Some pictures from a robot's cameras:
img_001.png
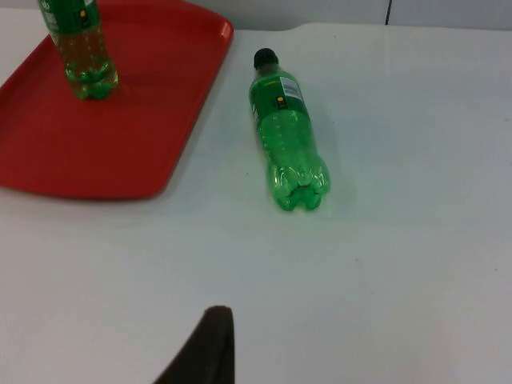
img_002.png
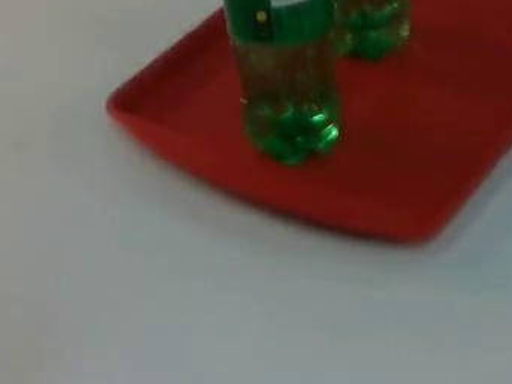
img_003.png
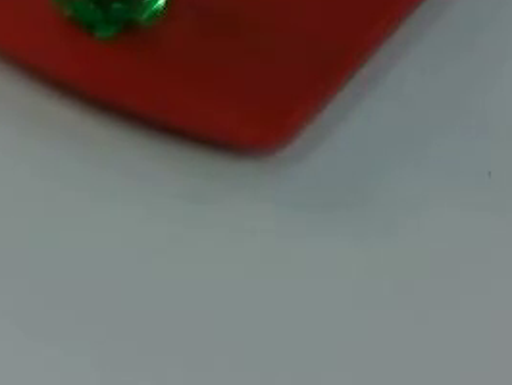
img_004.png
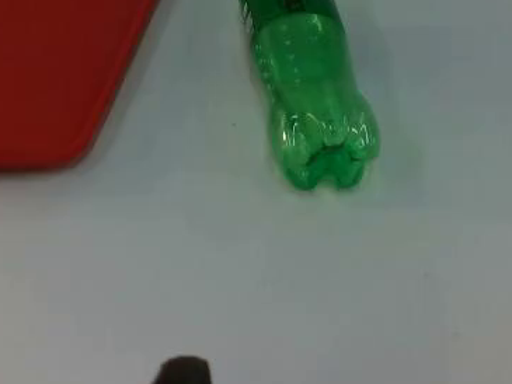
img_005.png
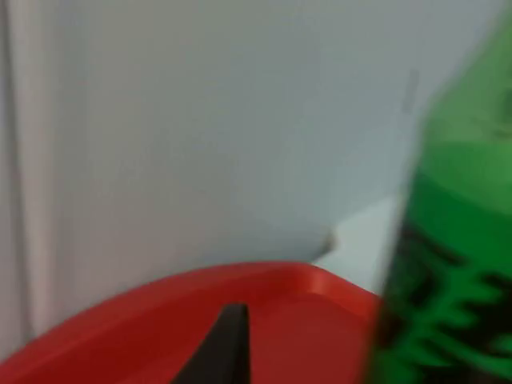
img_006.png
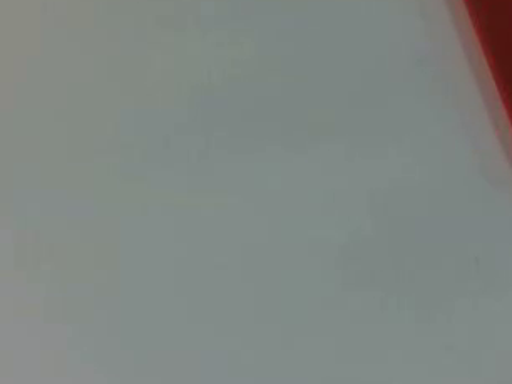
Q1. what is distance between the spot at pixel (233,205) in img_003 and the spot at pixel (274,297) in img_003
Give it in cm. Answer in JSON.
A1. {"answer_cm": 5.3}

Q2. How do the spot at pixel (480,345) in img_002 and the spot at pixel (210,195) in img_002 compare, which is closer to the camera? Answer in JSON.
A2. {"answer": "spot at pixel (480,345) in img_002"}

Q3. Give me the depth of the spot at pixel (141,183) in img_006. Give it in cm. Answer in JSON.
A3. {"answer_cm": 54.5}

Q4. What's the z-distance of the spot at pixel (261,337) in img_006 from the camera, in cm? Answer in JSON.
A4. {"answer_cm": 47.2}

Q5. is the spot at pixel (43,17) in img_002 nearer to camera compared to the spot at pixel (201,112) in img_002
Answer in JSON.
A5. {"answer": false}

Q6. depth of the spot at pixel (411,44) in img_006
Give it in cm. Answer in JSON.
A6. {"answer_cm": 60.9}

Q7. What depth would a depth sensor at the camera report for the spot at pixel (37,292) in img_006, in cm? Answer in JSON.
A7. {"answer_cm": 49.9}

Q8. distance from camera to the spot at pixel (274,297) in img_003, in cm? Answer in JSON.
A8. {"answer_cm": 48.4}

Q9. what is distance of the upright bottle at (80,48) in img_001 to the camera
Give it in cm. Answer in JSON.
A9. {"answer_cm": 56.0}

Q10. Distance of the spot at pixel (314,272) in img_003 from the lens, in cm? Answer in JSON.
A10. {"answer_cm": 49.5}

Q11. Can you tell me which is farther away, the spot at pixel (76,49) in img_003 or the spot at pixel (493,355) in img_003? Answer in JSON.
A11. {"answer": "spot at pixel (76,49) in img_003"}

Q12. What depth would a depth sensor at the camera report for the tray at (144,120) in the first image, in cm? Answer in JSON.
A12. {"answer_cm": 58.8}

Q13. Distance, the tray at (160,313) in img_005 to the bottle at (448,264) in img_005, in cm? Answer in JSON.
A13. {"answer_cm": 19.0}

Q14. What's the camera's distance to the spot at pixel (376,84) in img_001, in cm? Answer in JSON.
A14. {"answer_cm": 62.4}

